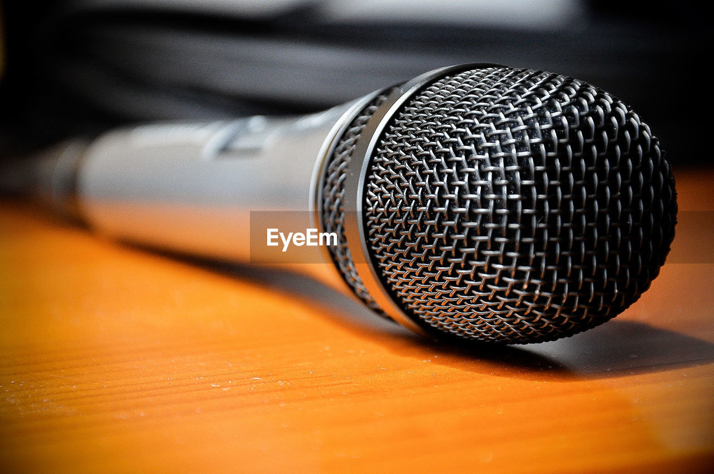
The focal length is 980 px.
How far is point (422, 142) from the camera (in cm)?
19.5
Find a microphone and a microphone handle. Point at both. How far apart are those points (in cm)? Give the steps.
Microphone: pixel (418, 196), depth ≈ 19.2 cm
Microphone handle: pixel (208, 182), depth ≈ 27.1 cm
Gap in the image plane ≈ 5.4 cm
Depth gap = 27.1 - 19.2 = 7.9 cm
Total distance = √(gap in the image plane² + depth gap²) = √(5.4² + 7.9²) = 9.6 cm
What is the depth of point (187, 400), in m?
0.19
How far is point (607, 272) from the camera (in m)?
0.19
